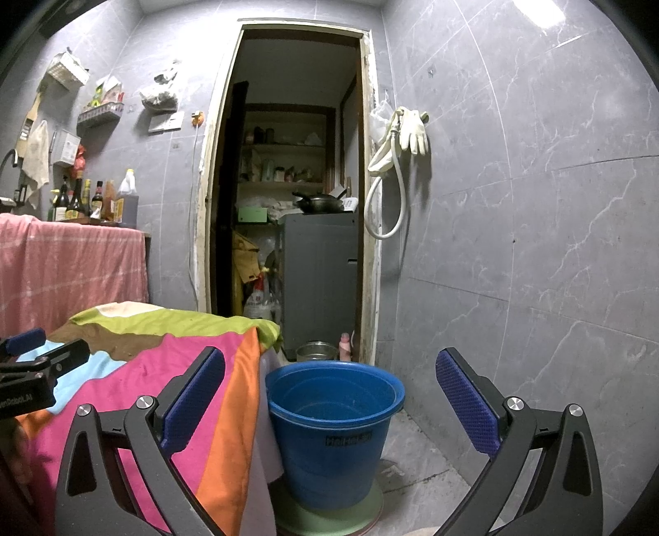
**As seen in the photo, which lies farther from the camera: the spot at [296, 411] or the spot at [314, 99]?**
The spot at [314, 99].

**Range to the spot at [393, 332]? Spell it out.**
Forty-three inches.

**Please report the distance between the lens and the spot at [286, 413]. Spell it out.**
Thirteen inches.

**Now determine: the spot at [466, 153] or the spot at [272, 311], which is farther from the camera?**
The spot at [272, 311].

